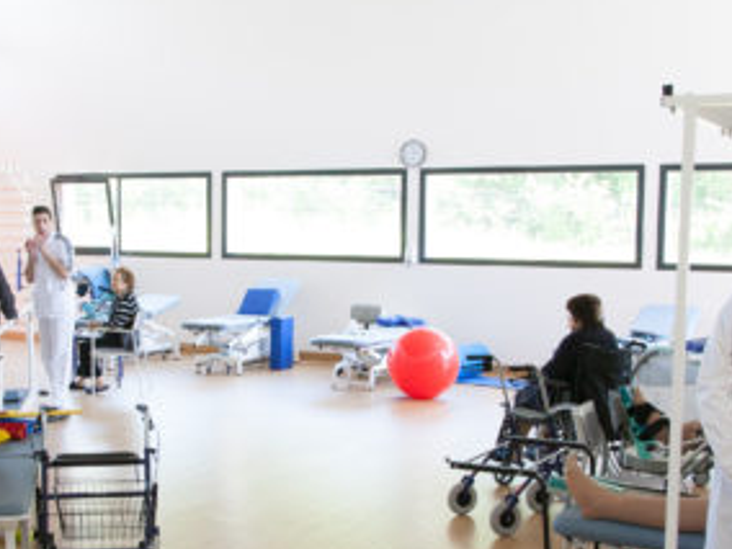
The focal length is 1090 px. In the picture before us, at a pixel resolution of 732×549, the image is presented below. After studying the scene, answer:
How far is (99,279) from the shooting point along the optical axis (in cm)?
1195

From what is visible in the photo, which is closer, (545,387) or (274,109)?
(545,387)

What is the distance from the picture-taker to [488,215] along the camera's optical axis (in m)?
11.3

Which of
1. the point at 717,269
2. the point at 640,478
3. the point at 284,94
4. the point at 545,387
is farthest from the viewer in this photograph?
the point at 284,94

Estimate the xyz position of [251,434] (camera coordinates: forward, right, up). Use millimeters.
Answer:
(7786, -833, -1158)

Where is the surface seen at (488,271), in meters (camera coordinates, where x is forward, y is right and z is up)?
(11.25, 1.23, 0.02)

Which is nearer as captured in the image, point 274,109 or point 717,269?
point 717,269

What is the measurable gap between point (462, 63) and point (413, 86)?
1.91ft

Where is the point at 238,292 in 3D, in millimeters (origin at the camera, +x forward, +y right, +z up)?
(12849, -1521, -220)

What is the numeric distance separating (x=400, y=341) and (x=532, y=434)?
289cm

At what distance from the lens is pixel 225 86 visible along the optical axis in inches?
496

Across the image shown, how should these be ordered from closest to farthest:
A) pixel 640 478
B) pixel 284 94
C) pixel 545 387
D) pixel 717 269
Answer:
pixel 640 478
pixel 545 387
pixel 717 269
pixel 284 94

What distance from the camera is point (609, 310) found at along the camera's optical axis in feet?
34.8

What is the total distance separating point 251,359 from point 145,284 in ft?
8.67

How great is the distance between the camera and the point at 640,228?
10483 millimetres

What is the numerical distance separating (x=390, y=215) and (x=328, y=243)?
0.85 m

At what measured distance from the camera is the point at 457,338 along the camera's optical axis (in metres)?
11.4

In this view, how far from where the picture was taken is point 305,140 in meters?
12.1

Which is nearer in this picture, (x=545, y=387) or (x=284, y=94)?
(x=545, y=387)

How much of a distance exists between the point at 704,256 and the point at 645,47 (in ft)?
6.54

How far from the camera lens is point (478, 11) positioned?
1117 centimetres

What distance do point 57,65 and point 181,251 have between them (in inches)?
116

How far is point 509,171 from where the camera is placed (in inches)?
435
